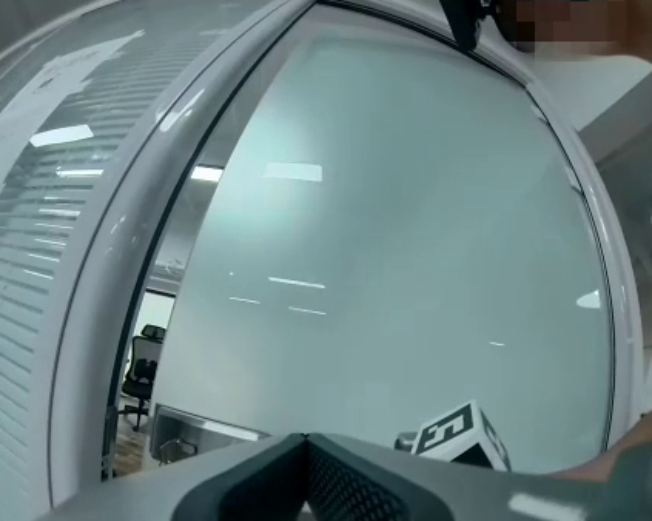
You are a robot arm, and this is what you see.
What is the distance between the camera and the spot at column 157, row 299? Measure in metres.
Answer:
Around 3.07 metres.
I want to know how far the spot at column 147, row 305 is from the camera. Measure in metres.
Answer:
Around 2.99 metres.
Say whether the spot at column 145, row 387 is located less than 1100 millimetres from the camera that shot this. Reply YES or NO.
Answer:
NO.
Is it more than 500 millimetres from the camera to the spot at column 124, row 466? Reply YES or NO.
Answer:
YES.
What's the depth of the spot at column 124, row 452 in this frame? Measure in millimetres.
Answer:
Around 1042 millimetres.
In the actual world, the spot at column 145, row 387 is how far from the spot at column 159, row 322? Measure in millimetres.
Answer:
Around 1305 millimetres.
